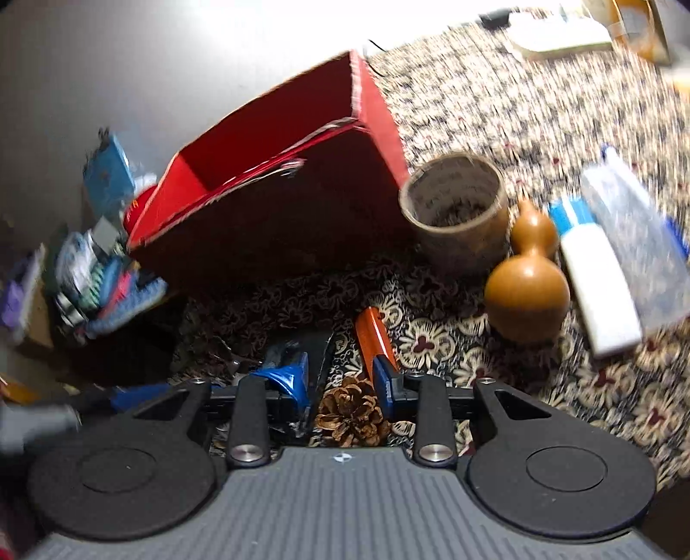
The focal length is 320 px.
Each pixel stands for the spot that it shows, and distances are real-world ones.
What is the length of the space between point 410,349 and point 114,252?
0.768 metres

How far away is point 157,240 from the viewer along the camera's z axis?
0.265 metres

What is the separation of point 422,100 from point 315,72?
0.551 feet

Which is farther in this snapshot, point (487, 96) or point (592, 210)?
point (487, 96)

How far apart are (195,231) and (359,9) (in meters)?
0.565

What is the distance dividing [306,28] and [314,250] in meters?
0.546

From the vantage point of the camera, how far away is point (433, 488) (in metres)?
0.047

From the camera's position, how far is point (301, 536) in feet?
0.119

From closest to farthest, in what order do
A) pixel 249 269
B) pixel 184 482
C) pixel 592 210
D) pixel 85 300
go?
pixel 184 482
pixel 592 210
pixel 249 269
pixel 85 300

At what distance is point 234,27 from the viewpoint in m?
0.487

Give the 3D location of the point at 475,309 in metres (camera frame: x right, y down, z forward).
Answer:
(0.091, 0.019, 0.213)

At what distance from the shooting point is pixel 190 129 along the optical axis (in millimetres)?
688

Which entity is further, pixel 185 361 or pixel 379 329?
pixel 185 361

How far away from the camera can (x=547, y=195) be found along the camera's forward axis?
0.226 m

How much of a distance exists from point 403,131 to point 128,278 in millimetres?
627

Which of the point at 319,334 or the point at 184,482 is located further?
the point at 319,334

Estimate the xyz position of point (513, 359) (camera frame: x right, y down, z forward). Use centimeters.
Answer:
(10.7, 5.0, 18.1)

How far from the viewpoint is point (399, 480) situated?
0.049 meters

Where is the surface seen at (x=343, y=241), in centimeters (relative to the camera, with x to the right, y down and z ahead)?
(-0.3, -3.3, 26.4)

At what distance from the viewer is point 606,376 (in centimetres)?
14.0

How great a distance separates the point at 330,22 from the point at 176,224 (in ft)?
1.802

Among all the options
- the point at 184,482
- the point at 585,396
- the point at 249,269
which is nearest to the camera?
the point at 184,482

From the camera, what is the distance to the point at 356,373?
233mm
